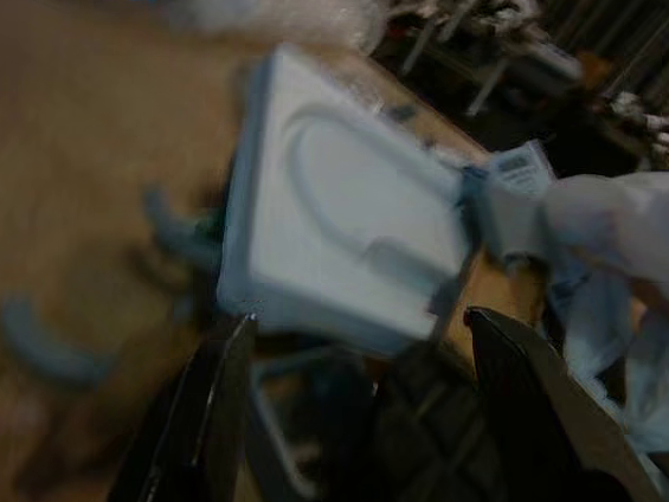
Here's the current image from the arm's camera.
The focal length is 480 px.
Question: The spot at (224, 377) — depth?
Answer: about 8.3cm

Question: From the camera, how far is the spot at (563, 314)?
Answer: about 29.9cm

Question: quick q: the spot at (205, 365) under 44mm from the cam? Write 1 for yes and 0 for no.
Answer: 0

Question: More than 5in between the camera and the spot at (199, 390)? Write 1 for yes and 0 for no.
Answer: 0

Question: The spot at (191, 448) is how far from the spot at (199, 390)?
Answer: about 1.1cm

